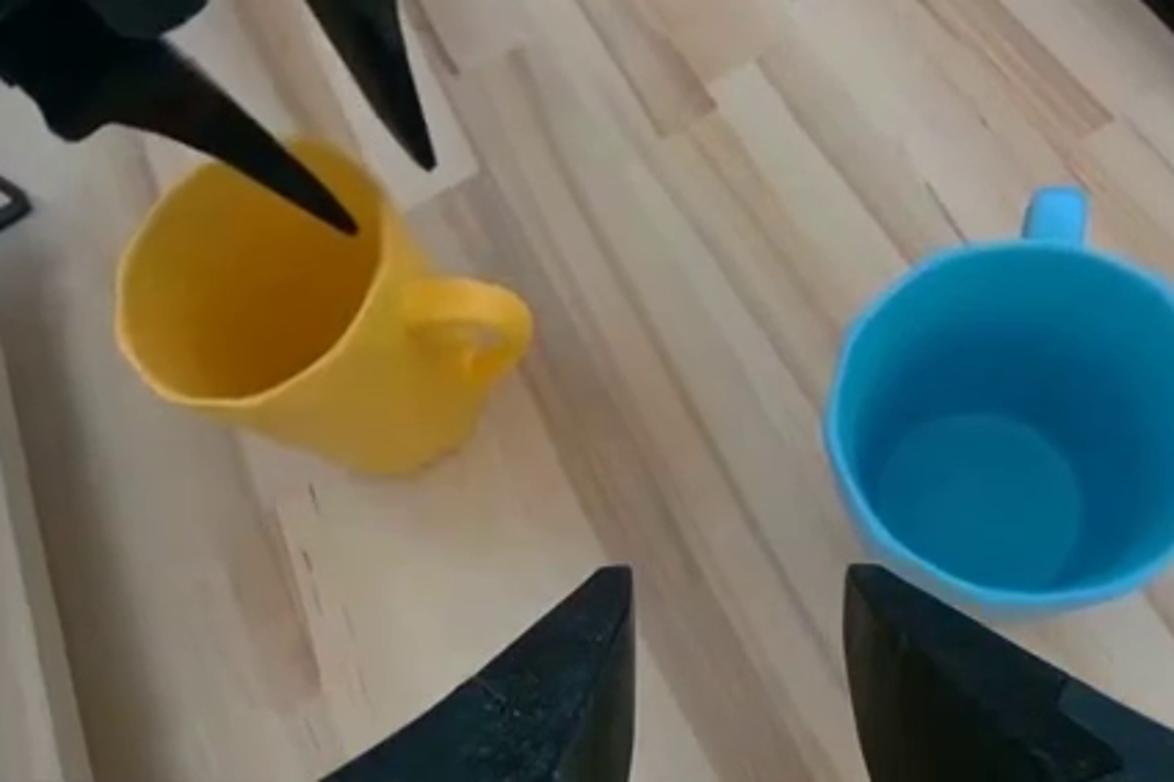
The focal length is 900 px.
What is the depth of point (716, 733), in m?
0.28
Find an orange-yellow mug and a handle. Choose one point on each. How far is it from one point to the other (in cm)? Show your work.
Orange-yellow mug: pixel (299, 330), depth ≈ 30.7 cm
Handle: pixel (465, 310), depth ≈ 25.9 cm
Gap in the image plane ≈ 6.8 cm
Depth gap = 30.7 − 25.9 = 4.8 cm
Total distance = √(gap in the image plane² + depth gap²) = √(6.8² + 4.8²) = 8.3 cm
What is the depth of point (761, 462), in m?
0.31
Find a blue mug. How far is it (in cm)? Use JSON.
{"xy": [1037, 396], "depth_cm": 26.9}
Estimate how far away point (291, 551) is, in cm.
33.3
